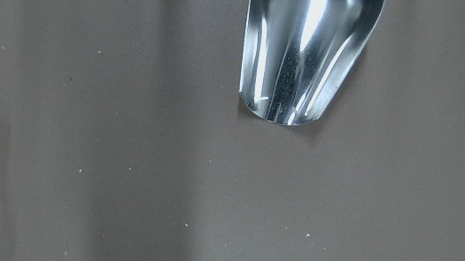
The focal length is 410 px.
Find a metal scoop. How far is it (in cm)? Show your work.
Pixel: (313, 37)
Edges: (246, 26), (366, 44)
Span in the image = √((366 − 246)² + (44 − 26)²) = 121 px
Real span ≈ 9.1 cm
Depth = focal length × real span / span in the image = 410 × 9.1 / 121 = 30.8 cm
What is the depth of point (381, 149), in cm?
33.9
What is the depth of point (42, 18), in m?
0.35
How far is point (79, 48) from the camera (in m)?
0.35
